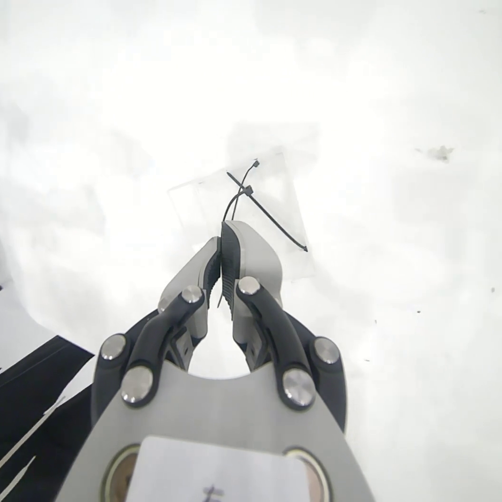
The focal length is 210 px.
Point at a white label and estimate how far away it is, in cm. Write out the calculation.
Location: (173, 469)
Edge pixels: (135, 468), (305, 468)
Span in the image = 305 − 135 = 170 px
Physical span ≈ 3.6 cm
Distance = focal length × physical span ÷ span in the image = 210 × 3.6 ÷ 170 = 4.4 cm
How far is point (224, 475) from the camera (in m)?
0.044
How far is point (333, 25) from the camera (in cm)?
13.2
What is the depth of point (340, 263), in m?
0.179
